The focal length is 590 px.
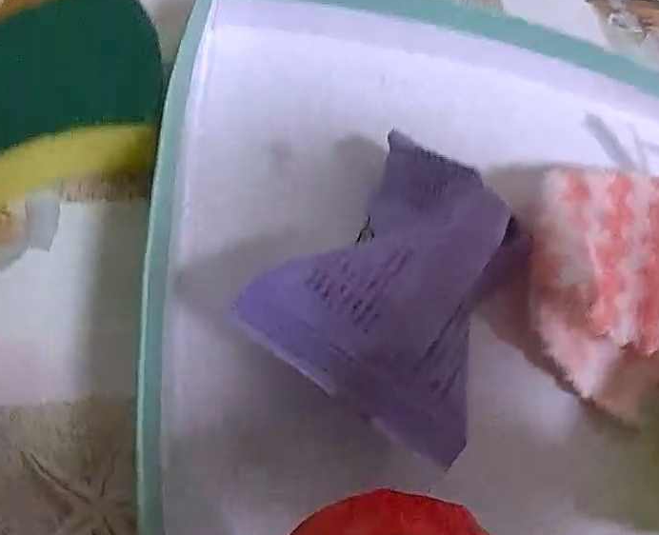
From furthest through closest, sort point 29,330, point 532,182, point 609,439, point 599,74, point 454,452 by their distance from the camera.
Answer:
point 599,74, point 532,182, point 609,439, point 29,330, point 454,452

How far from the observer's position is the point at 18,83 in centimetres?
15.5

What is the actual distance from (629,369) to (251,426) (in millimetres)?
122

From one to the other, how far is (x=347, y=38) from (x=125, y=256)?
0.399 ft

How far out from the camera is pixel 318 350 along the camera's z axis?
0.431ft

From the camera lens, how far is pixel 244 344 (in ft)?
0.53

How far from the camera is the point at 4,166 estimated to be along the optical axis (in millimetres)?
149

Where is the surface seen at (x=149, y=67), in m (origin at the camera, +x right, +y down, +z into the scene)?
(-0.054, -0.063, 0.165)

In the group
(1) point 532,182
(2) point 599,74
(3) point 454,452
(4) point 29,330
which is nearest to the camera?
(3) point 454,452

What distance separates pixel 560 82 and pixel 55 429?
238 millimetres

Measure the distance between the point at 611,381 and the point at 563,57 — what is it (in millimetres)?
143

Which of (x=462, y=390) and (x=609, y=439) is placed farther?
(x=609, y=439)

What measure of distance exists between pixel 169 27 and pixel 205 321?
0.416ft

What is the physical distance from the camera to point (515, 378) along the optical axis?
174mm

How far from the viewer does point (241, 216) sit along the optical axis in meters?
0.18

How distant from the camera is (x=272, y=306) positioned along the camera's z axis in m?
0.14

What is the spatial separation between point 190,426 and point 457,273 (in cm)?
7.9

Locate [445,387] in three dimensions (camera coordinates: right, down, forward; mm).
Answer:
(27, 28, 134)

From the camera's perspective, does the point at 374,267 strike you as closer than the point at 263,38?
Yes

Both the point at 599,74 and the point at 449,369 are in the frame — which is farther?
the point at 599,74

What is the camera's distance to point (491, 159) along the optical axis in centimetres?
21.3

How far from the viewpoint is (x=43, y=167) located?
0.521 ft

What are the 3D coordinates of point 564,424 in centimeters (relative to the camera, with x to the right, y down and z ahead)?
(7.5, 4.8, 17.1)
